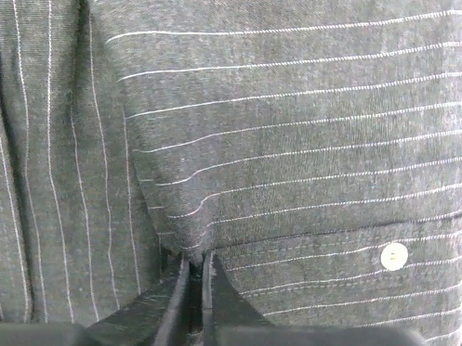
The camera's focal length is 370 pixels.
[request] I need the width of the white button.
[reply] 0.011 meters.
